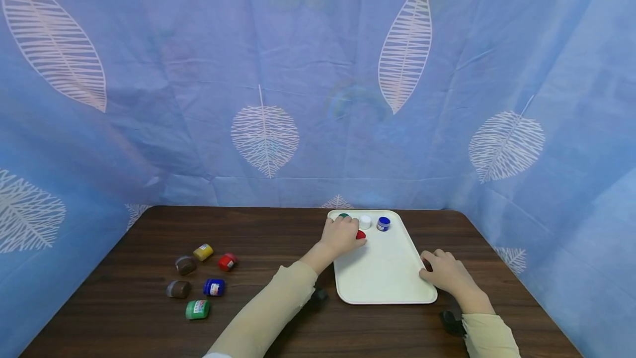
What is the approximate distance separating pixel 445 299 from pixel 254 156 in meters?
0.567

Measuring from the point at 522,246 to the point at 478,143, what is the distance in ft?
0.983

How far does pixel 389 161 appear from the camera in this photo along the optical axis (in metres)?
0.630

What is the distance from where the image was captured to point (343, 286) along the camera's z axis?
52.5 cm

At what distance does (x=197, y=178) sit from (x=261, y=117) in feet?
0.937

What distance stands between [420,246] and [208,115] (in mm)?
636

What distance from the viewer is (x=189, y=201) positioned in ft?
2.453

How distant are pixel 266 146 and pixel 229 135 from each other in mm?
92

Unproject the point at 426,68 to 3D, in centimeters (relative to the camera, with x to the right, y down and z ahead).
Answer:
(23.8, -25.3, 48.7)

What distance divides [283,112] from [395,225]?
465 mm

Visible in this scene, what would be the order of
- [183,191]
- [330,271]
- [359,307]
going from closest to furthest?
[359,307] < [330,271] < [183,191]

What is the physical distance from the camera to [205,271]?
55.7 cm

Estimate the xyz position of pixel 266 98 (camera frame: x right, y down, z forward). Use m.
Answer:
(-0.098, -0.198, 0.520)

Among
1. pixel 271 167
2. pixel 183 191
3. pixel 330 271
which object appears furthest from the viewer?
pixel 183 191

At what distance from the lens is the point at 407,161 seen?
0.629 m

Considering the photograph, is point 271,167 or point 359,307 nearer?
point 359,307

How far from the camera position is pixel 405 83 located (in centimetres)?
49.6

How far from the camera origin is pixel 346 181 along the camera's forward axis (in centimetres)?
68.8

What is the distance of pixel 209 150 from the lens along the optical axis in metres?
0.599

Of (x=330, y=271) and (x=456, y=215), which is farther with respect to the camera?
(x=456, y=215)

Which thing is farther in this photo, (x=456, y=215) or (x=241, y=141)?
(x=456, y=215)

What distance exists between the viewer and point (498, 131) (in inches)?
23.57

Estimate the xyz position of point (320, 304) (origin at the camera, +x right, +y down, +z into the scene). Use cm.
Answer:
(2.1, 28.8, 49.4)
